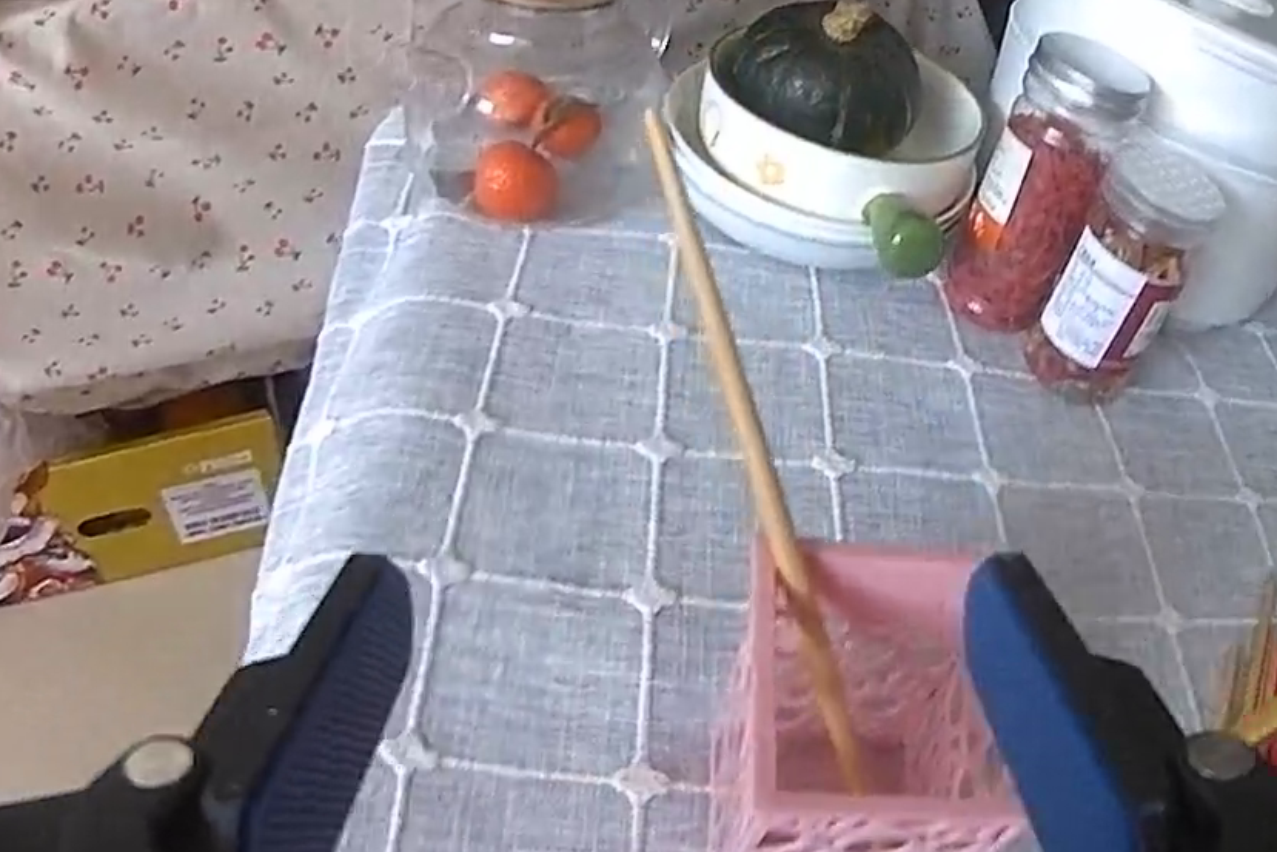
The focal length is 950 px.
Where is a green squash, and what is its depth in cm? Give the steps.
Position in the image: (823, 71)
Endpoints: (726, 35), (919, 99)
Size in the image = sqrt((919 - 726)^2 + (99 - 35)^2) = 203 px
Actual size: about 10.4 cm
Distance from the camera = focal length * actual size / size in the image = 950 * 10.4 / 203 = 48.7 cm
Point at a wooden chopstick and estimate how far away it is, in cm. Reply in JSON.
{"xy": [781, 538], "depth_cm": 23.0}
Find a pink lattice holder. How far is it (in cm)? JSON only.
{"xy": [798, 843], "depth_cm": 20.1}
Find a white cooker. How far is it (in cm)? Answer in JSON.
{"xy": [1268, 85], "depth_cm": 37.8}
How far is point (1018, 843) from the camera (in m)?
0.265
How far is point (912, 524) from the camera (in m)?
0.365
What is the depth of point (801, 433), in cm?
39.4
